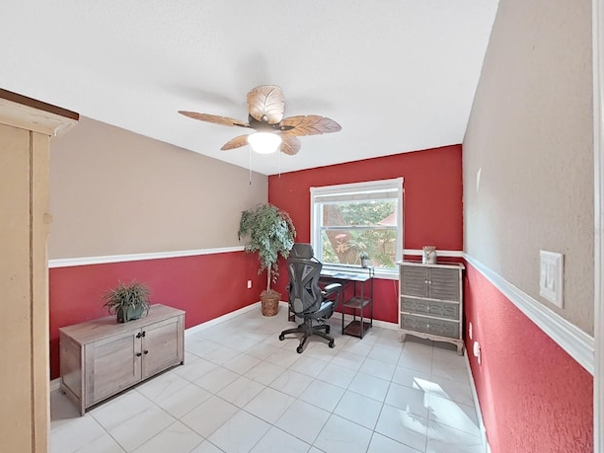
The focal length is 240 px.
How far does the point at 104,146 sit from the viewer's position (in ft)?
7.72

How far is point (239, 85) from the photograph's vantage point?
5.60 ft

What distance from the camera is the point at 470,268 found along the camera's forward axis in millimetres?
2179

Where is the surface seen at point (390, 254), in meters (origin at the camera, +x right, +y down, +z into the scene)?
(1.24, 0.39, 3.34)

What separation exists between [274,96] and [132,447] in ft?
7.88

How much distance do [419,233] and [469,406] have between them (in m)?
1.82

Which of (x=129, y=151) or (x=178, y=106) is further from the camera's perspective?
(x=129, y=151)

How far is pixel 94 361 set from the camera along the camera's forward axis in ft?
5.89

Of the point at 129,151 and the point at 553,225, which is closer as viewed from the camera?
the point at 553,225

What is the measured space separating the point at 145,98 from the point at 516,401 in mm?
2822

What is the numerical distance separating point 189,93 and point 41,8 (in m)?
0.77

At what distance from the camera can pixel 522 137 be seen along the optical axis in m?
0.81

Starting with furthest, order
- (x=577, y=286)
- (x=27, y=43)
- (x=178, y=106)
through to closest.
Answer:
1. (x=178, y=106)
2. (x=27, y=43)
3. (x=577, y=286)

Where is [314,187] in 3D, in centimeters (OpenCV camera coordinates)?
(20, -62, 384)

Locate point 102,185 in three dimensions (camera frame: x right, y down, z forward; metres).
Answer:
(-1.92, -0.39, 2.34)

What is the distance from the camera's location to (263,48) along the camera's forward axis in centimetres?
139

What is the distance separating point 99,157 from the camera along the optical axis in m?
2.32

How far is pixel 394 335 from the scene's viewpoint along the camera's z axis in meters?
3.03

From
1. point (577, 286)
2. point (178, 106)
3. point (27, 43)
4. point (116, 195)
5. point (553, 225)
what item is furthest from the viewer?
point (116, 195)

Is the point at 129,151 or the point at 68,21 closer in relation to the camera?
the point at 68,21

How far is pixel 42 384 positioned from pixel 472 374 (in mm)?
2746

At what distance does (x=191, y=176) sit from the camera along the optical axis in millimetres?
3115

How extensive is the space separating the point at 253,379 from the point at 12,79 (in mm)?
2863
